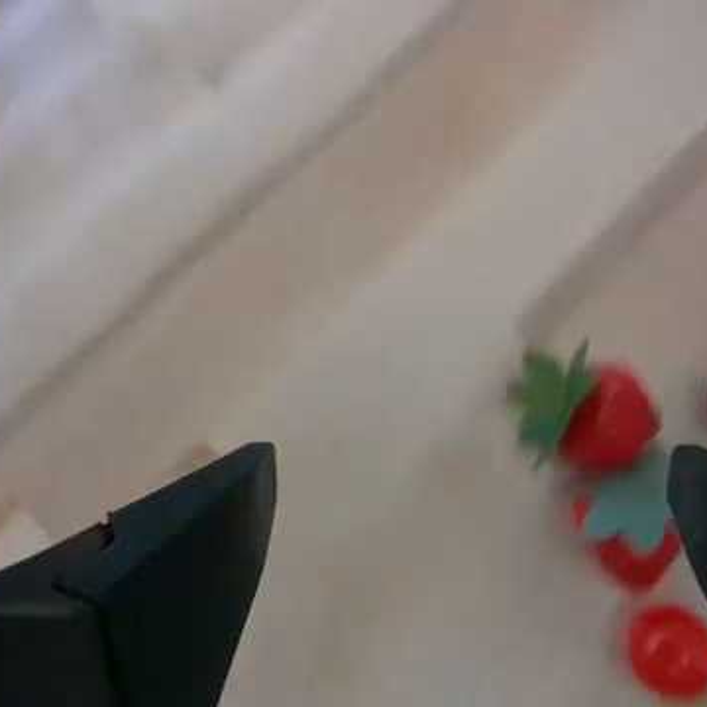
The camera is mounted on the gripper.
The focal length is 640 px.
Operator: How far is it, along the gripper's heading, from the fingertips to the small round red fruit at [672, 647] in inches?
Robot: approx. 1.7 inches
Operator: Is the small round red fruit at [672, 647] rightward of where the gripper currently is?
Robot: yes
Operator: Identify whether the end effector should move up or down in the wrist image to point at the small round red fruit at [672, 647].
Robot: down
